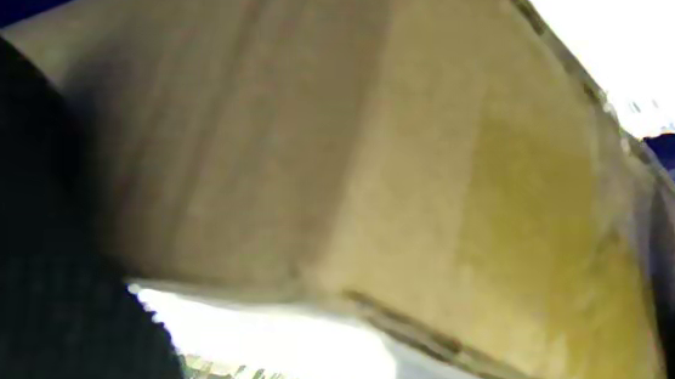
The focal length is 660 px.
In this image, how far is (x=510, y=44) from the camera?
0.078 metres

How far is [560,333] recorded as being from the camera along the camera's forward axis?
0.081 m

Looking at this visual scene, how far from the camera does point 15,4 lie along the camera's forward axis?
0.185m

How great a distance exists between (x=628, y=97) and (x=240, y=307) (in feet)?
0.749

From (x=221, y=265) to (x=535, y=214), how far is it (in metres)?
0.038

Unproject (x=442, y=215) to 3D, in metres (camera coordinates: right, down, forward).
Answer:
(0.011, 0.003, 0.067)

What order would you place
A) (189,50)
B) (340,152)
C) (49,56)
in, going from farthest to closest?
(49,56) > (189,50) > (340,152)

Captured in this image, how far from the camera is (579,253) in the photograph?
0.085 m

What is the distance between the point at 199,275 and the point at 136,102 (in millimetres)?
28

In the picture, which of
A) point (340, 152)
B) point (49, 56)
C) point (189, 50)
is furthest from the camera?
point (49, 56)

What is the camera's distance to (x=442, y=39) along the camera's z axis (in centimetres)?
6.9

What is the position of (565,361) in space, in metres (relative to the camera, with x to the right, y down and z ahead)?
(0.029, 0.022, 0.081)

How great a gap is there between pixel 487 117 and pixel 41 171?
1.89 inches

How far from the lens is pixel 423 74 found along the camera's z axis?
0.219 feet

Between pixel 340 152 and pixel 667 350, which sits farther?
pixel 667 350

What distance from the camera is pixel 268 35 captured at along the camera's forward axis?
0.073m

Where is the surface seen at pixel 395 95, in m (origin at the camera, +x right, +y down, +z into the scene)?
(0.006, -0.009, 0.064)

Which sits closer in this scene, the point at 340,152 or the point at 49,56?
the point at 340,152

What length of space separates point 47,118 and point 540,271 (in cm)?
6.1

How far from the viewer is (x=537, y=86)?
8.1 centimetres

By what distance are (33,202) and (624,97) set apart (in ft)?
0.759

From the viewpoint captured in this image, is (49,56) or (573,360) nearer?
(573,360)

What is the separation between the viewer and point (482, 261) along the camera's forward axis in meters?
0.071
